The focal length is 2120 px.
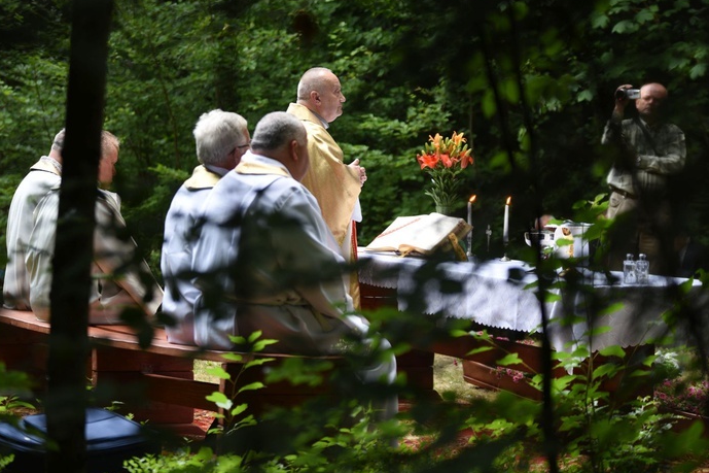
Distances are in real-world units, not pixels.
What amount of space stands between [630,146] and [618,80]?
0.11 metres

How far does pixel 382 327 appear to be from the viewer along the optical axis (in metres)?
2.09

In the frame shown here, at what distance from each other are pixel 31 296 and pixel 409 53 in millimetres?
8686

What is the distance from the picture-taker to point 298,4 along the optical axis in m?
2.10

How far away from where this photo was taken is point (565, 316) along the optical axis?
2396 millimetres

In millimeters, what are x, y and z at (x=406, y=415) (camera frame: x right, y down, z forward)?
(52, 177, 2091)

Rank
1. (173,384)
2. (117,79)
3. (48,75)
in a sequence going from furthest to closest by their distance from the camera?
(48,75)
(173,384)
(117,79)

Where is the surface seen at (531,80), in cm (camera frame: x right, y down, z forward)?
(20, -18, 245)

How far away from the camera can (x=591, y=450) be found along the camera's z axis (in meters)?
3.13

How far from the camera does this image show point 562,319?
260cm

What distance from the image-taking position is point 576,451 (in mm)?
2889

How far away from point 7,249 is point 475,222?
2.95 ft

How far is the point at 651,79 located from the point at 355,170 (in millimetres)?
10432

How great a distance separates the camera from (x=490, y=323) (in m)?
8.93

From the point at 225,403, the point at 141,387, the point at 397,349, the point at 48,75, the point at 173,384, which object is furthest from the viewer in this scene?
the point at 48,75

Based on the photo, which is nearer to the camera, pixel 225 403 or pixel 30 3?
pixel 30 3

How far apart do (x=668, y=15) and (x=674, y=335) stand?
0.45 m

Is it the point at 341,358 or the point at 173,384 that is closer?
the point at 341,358

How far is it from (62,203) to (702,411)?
0.72 meters

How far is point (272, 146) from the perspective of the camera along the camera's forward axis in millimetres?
8611

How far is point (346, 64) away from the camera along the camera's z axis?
23.3 meters

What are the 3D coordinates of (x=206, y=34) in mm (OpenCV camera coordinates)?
(-137, -187, 1967)

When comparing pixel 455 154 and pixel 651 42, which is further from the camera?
pixel 455 154
